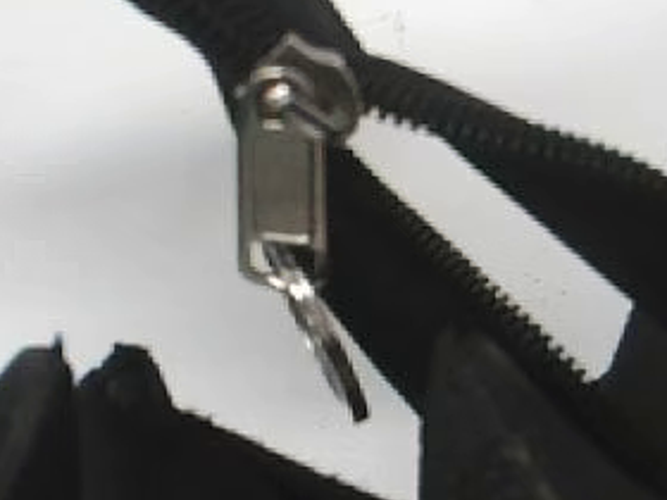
Q1. does the spot at column 470, row 253 exceed 17 cm in distance from the camera
Yes or no?
A1. Yes

Q2. Can you see whether the spot at column 472, row 232 or the spot at column 148, row 379 is farther from the camera?
A2. The spot at column 472, row 232

Q3. Depth reading at the spot at column 406, row 163 (cm)?
A3. Roughly 36.3 cm

Q4. Which is further off, the spot at column 96, row 460 or the spot at column 144, row 229?
A4. The spot at column 144, row 229

